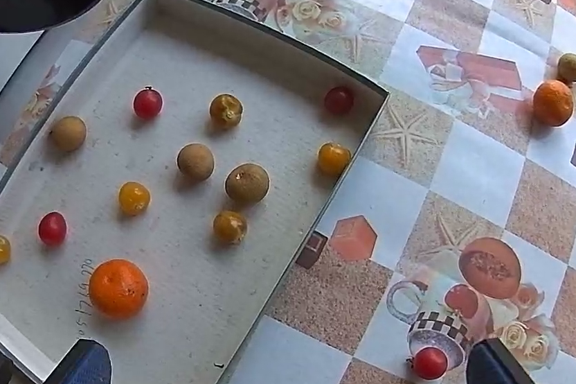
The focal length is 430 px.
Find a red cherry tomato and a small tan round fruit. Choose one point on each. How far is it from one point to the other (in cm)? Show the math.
Red cherry tomato: at (53, 226), depth ≈ 26.5 cm
Small tan round fruit: at (249, 182), depth ≈ 26.3 cm
Gap in the image plane ≈ 14.2 cm
Depth gap = 26.5 - 26.3 = 0.2 cm
Distance = sqrt(gap in the image plane^2 + depth gap^2) = sqrt(14.2^2 + 0.2^2) = 14.2 cm
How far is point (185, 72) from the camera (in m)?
0.306
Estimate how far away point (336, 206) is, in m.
0.290
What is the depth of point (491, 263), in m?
0.281
